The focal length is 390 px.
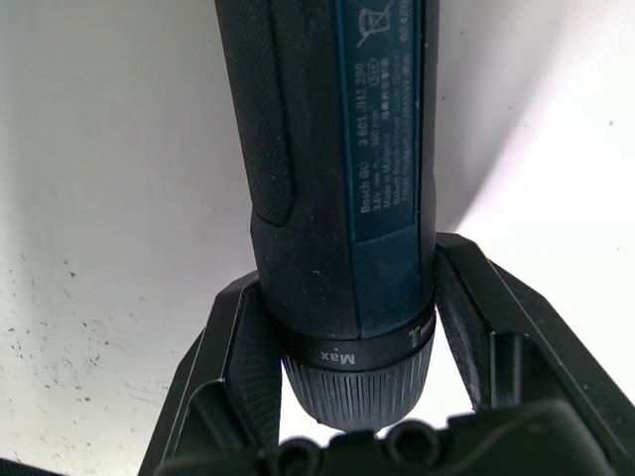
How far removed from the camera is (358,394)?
0.083 m

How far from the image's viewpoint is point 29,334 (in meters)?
0.139

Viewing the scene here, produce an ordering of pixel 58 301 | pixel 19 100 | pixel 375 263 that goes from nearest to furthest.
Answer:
1. pixel 375 263
2. pixel 19 100
3. pixel 58 301

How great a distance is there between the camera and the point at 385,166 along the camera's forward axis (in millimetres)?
62

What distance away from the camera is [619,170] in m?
0.093

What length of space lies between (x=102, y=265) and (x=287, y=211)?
0.264 feet

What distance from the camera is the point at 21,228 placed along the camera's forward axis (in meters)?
0.114

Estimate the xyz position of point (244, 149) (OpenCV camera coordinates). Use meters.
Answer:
(-0.013, -0.015, 0.068)

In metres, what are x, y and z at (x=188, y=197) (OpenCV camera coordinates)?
(-0.033, -0.009, 0.098)

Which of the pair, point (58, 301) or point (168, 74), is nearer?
point (168, 74)

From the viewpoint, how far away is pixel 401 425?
0.181ft

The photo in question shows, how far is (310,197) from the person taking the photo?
63mm

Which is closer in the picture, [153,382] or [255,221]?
[255,221]

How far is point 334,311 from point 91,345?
0.111 metres

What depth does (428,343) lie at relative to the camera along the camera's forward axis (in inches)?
3.35

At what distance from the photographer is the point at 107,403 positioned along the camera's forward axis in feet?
0.511

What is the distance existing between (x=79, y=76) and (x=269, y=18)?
0.191 feet

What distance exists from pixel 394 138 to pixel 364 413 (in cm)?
6.0

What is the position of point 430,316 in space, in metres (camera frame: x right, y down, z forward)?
(0.024, 0.017, 0.083)

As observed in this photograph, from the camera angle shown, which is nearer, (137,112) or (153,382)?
(137,112)

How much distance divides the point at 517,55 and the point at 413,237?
4.6 centimetres

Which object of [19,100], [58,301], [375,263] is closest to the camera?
[375,263]

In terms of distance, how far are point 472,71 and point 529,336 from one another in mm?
55
